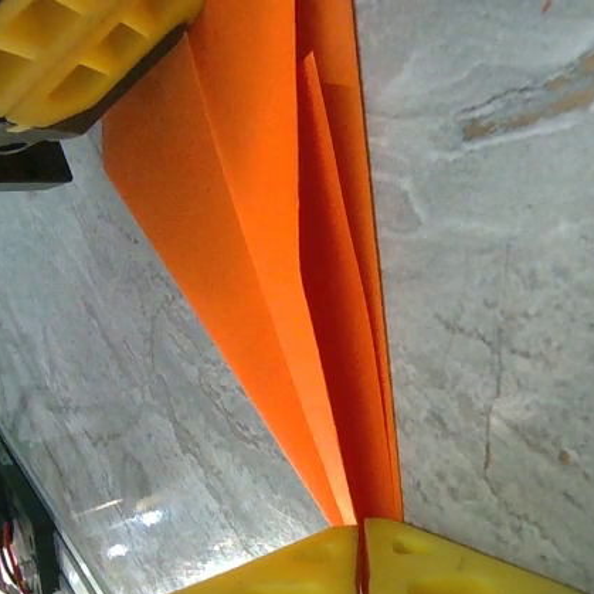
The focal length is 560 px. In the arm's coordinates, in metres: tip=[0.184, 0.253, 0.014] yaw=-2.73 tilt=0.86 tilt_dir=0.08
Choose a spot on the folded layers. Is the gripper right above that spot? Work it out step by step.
Folded layers: at (289, 241)
Where the gripper would land: (384, 541)
Gap right in the image ≈ -0.021 m
Gap up in the image ≈ 0.052 m
Image right, in the arm's axes = (cos(yaw), sin(yaw)) = (cos(-2.73), sin(-2.73)) = (-0.916, -0.400)
Image up, in the arm's axes = (-sin(yaw), cos(yaw)) = (0.400, -0.916)
Move = gap right × image right + gap up × image up = -0.021 × (-0.916, -0.400) + 0.052 × (0.400, -0.916) = (0.040, -0.039) m
New position = tip + move = (0.184, 0.253) + (0.040, -0.039) = (0.224, 0.214) m
Distance to move = √(0.040² + (-0.039)²) = 0.056 m
Lined up (within 0.02 m)? 0.056 ≥ 0.02, so no
